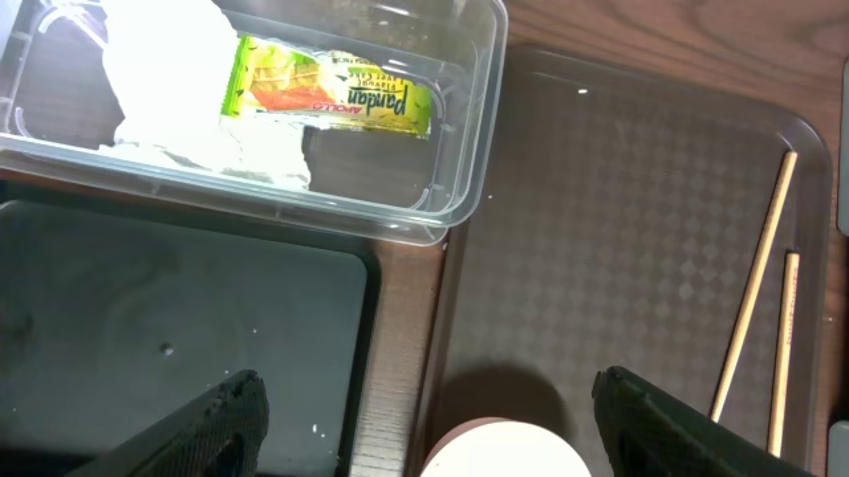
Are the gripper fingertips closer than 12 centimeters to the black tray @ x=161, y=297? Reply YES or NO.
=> NO
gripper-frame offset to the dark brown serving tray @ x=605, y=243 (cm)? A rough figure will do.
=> right by 14 centimeters, down by 8 centimeters and forward by 23 centimeters
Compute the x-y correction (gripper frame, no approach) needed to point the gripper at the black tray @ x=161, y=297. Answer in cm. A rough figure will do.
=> left by 18 centimeters and down by 9 centimeters
